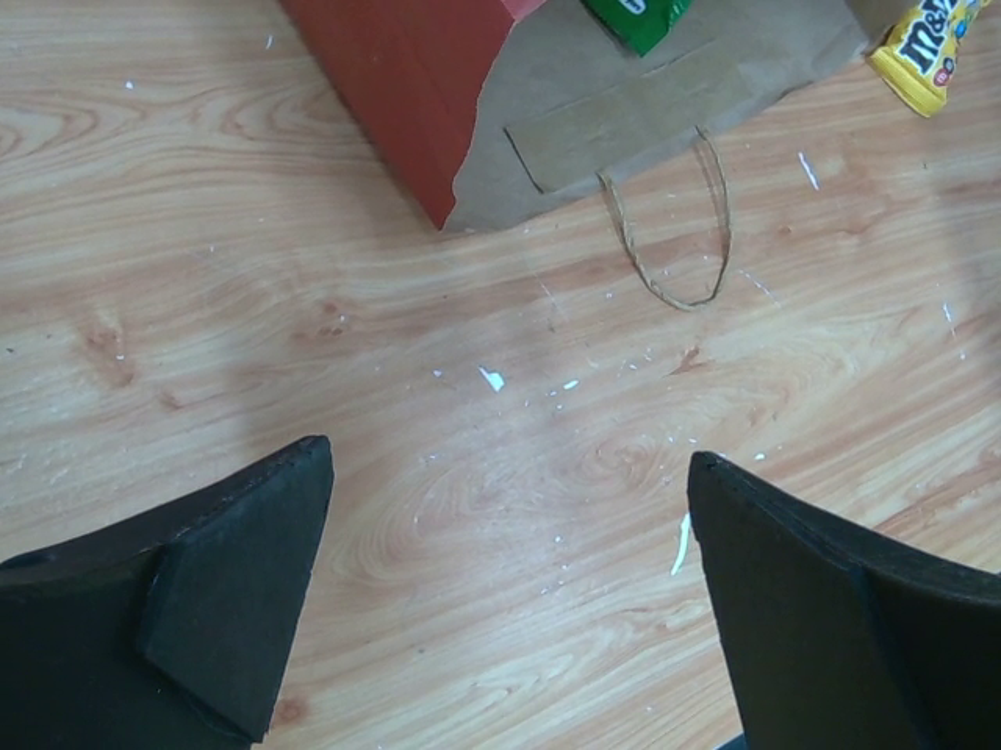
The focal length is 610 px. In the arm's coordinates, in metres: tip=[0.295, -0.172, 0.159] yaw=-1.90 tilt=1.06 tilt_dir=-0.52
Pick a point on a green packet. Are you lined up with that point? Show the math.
Green packet: at (651, 27)
Spot straight below the gripper: (411, 465)
Gap right in the image: about 0.120 m
Gap up in the image: about 0.246 m
Image right, in the arm's axes = (cos(yaw), sin(yaw)) = (cos(-1.90), sin(-1.90)) = (-0.323, -0.946)
Image up, in the arm's axes = (-sin(yaw), cos(yaw)) = (0.946, -0.323)
Move = gap right * image right + gap up * image up = 0.120 * (-0.323, -0.946) + 0.246 * (0.946, -0.323) = (0.194, -0.193) m
Goal = tip + move = (0.295, -0.172) + (0.194, -0.193) = (0.489, -0.365) m
Distance to move = sqrt(0.194^2 + (-0.193)^2) = 0.274 m
Lined up (within 0.02 m)? 0.274 >= 0.02, so no
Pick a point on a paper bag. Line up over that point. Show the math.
Paper bag: at (495, 102)
Spot straight below the gripper: (411, 465)
Gap right in the image: about 0.034 m
Gap up in the image: about 0.189 m
Image right, in the arm's axes = (cos(yaw), sin(yaw)) = (cos(-1.90), sin(-1.90)) = (-0.323, -0.946)
Image up, in the arm's axes = (-sin(yaw), cos(yaw)) = (0.946, -0.323)
Move = gap right * image right + gap up * image up = 0.034 * (-0.323, -0.946) + 0.189 * (0.946, -0.323) = (0.168, -0.093) m
Goal = tip + move = (0.295, -0.172) + (0.168, -0.093) = (0.463, -0.265) m
Distance to move = sqrt(0.168^2 + (-0.093)^2) = 0.192 m
Lined up before moving (within 0.02 m)? 0.192 >= 0.02, so no
